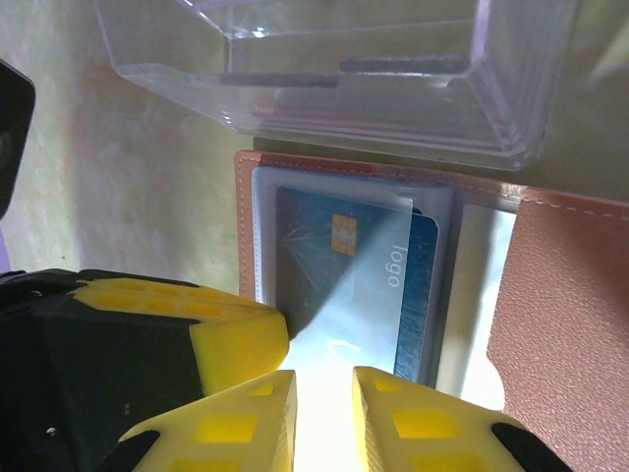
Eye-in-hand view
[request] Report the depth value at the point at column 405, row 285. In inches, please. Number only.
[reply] 4
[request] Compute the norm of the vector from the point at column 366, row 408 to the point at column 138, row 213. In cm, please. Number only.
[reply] 19
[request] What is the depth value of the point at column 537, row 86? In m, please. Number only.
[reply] 0.08
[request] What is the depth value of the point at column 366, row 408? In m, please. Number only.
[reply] 0.07
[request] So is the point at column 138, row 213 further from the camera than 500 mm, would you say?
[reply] No.
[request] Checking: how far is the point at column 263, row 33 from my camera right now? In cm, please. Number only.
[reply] 13
